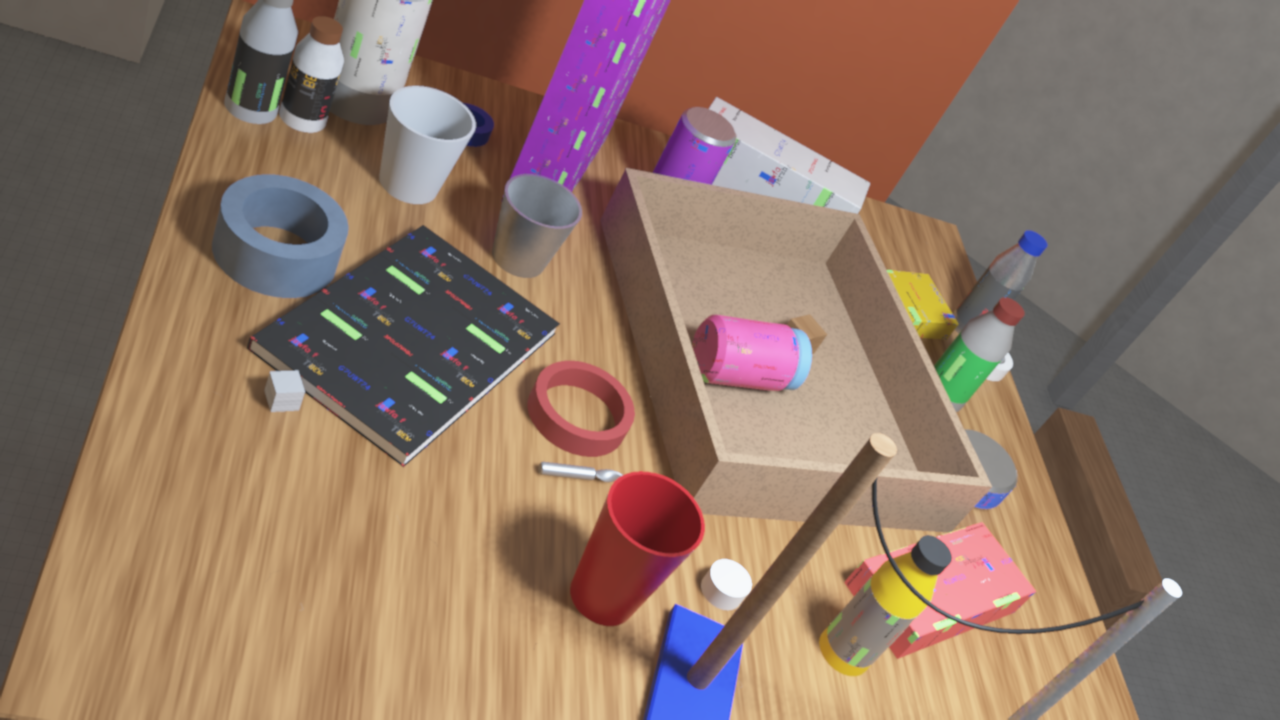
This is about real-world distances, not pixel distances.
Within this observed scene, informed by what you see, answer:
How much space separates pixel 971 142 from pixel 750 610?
2811 mm

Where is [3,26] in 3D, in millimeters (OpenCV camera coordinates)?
(-1344, -704, 2725)

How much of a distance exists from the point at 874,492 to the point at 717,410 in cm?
42.3

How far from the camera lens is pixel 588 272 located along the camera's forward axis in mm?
1350

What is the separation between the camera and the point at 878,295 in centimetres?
142.9

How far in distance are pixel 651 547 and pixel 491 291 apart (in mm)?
331

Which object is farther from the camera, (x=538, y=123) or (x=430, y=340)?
(x=538, y=123)

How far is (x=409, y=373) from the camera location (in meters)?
1.127

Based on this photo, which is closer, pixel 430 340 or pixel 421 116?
pixel 430 340

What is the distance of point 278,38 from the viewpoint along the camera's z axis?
124.2cm

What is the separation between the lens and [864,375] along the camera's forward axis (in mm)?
1410

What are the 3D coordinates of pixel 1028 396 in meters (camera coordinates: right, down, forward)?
(0.987, 0.093, 3.280)

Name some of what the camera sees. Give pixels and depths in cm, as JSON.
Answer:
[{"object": "bottle", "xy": [1002, 278], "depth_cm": 148.9}, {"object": "cup", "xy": [527, 237], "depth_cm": 125.6}]

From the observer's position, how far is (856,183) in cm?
155.0

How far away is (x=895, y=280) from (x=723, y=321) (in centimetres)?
34.5

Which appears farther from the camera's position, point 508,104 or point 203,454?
point 508,104

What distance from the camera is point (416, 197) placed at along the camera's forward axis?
1308 millimetres

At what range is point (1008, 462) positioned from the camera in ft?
4.419
